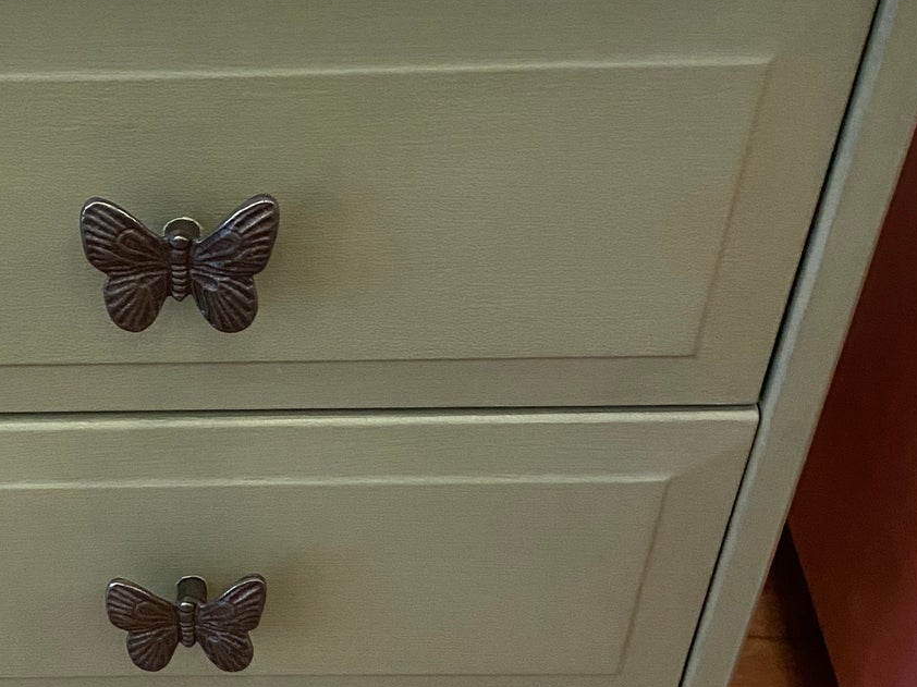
Please compute the straight-line distance between the point at column 608, row 424 and the top drawer at column 166, row 111.
a) 93 mm
b) 183 mm
Answer: b
Judging from the image, how far is the bronze butterfly knob at column 179, row 262 from the point at column 420, row 244?
a) 75 mm
b) 299 mm
c) 598 mm
d) 149 mm
Answer: a
Please tell me the depth of the bronze butterfly knob at column 179, row 262 as seen from the camera.
a) 471 mm
b) 936 mm
c) 334 mm
d) 664 mm
Answer: d
need distance the middle drawer at column 217, row 510 to the point at column 558, row 667
a) 301 mm
b) 143 mm
Answer: b
I need to know if the middle drawer at column 217, row 510 is closer than 1000 mm to the camera.
a) Yes
b) No
Answer: a
The top drawer at column 166, row 111 is how far from the camera?
a) 319 mm
b) 649 mm
Answer: b
At what distance from the camera does the point at column 608, row 424 appear?
a) 445 mm
b) 717 mm
c) 276 mm
Answer: b
